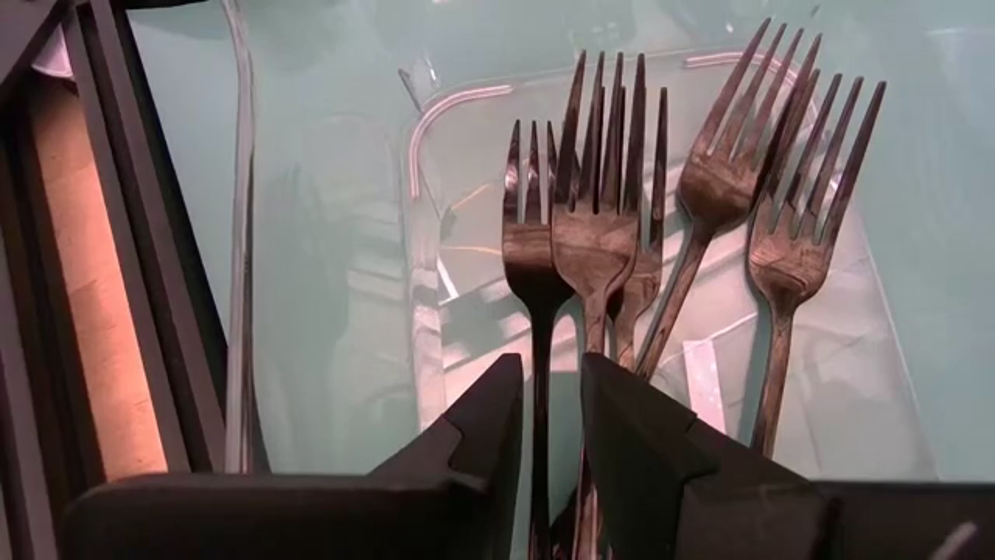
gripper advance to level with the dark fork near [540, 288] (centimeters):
4.4
